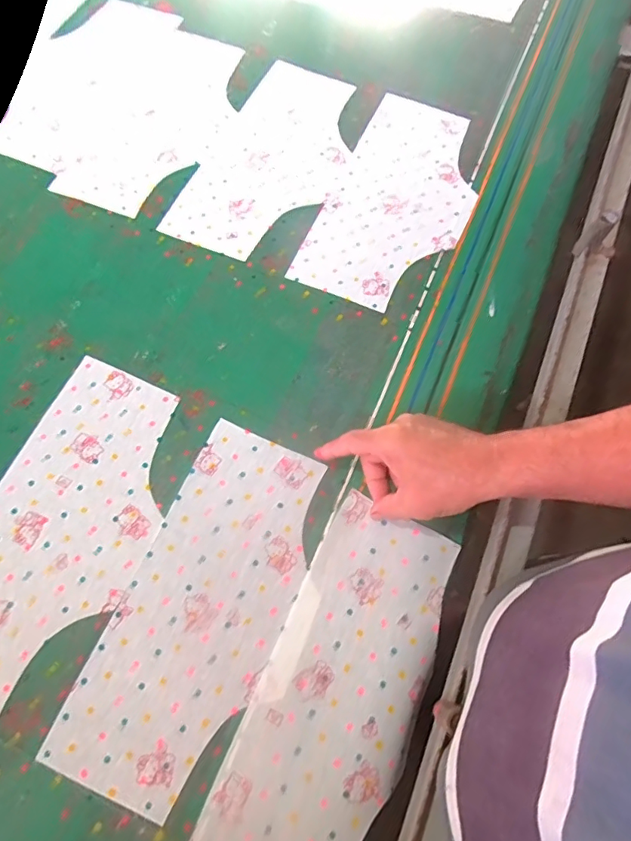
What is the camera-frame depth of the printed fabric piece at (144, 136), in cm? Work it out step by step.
Edges: (222, 44), (98, 207)
Real size parallel to the image plane ≈ 27.5 cm
Size in the image = √((222 - 98)² + (207 - 44)²) = 205 px
Focal length ≈ 510 px
Distance = focal length × real size / size in the image = 510 × 27.5 / 205 = 68.4 cm
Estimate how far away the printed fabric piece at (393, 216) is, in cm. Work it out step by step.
Edges: (451, 114), (351, 302)
Real size parallel to the image plane ≈ 26.3 cm
Size in the image = √((451 - 351)² + (302 - 114)²) = 213 px
Distance = focal length × real size / size in the image = 510 × 26.3 / 213 = 63.0 cm
